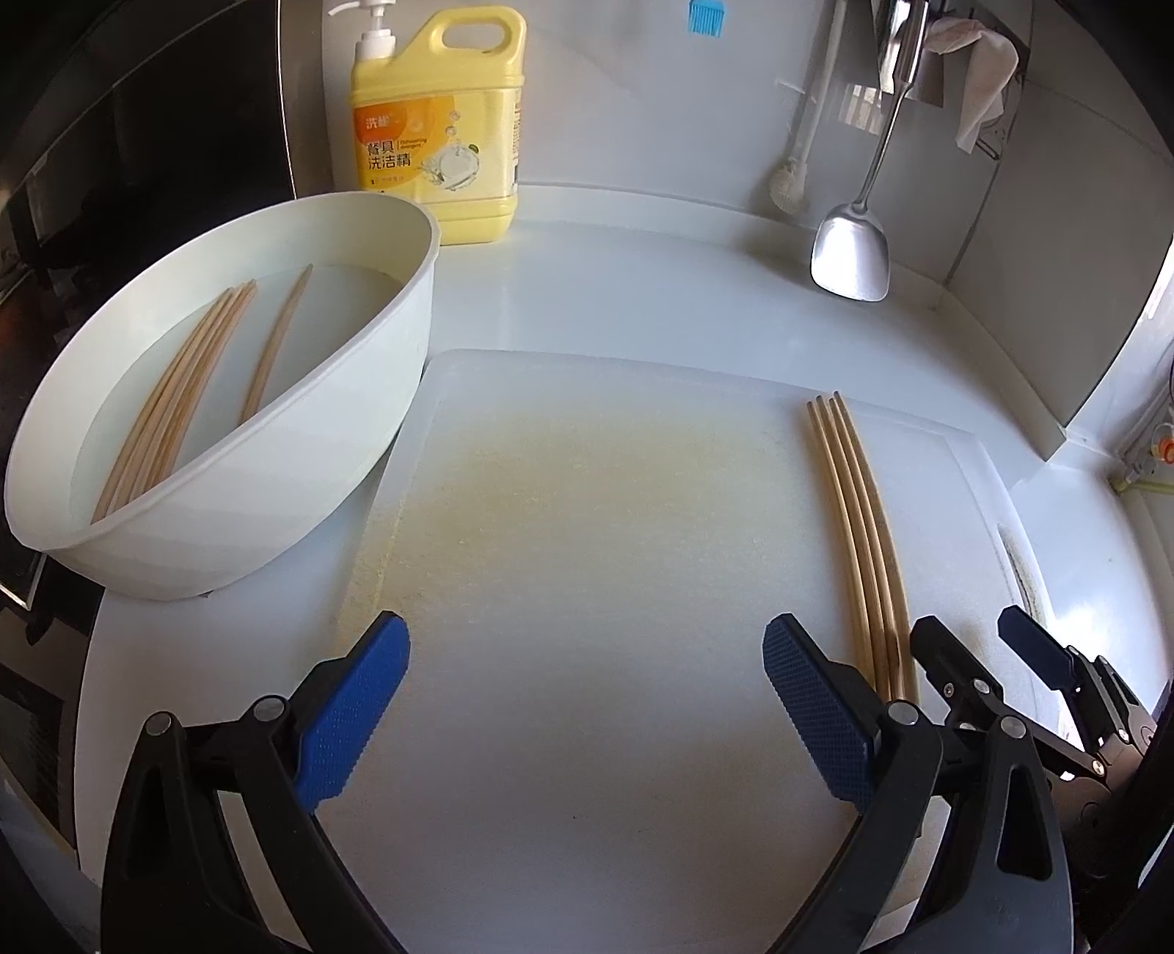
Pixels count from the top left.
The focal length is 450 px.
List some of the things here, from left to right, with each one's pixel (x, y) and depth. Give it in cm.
- wooden chopstick: [263, 372], 19.0 cm
- blue plastic brush: [338, 706], 6.9 cm
- white cutting board: [585, 744], 12.3 cm
- metal spatula: [850, 259], 32.9 cm
- wooden chopstick: [864, 654], 14.3 cm

